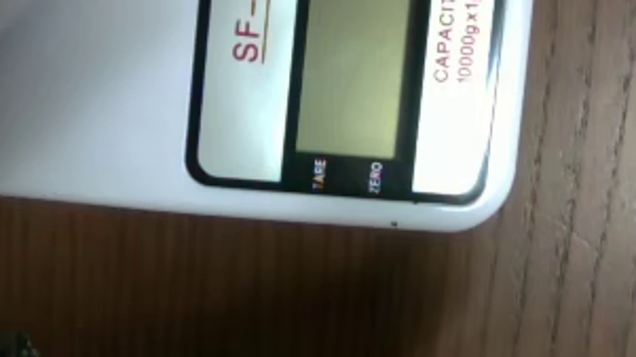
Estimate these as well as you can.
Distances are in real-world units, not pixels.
Operator: Please compute the straight-line distance between the spot at pixel (x=611, y=68) and the spot at pixel (x=83, y=294). Roughly is fine.
Robot: 5 inches
Operator: Checking: how far is the spot at pixel (x=491, y=252) from my camera right now? Roughly is fine.
Robot: 6 inches
Operator: Estimate the real-world distance between the spot at pixel (x=315, y=62) and the spot at pixel (x=491, y=252). Roughly is fine.
Robot: 2 inches
